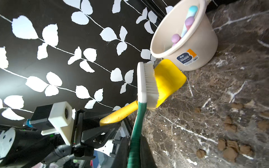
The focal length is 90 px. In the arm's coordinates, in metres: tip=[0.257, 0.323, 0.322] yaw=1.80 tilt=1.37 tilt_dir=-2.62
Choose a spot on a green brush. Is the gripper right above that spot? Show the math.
Green brush: at (141, 81)
Going straight down, the gripper lands at: (133, 139)
Offset right in the image ≈ 0.012 m
Offset up in the image ≈ 0.072 m
Image right, in the arm's axes = (cos(yaw), sin(yaw)) = (cos(1.80), sin(1.80)) = (-0.227, 0.974)
Image up, in the arm's axes = (-sin(yaw), cos(yaw)) = (-0.974, -0.227)
Move = offset right * image right + offset up * image up = 0.012 * (-0.227, 0.974) + 0.072 * (-0.974, -0.227) = (-0.073, -0.005) m
New position = tip + move = (0.257, 0.323) + (-0.073, -0.005) = (0.184, 0.318) m
Length of the move = sqrt((-0.073)^2 + (-0.005)^2) = 0.073 m
Lined up (within 0.02 m)? 0.073 >= 0.02, so no
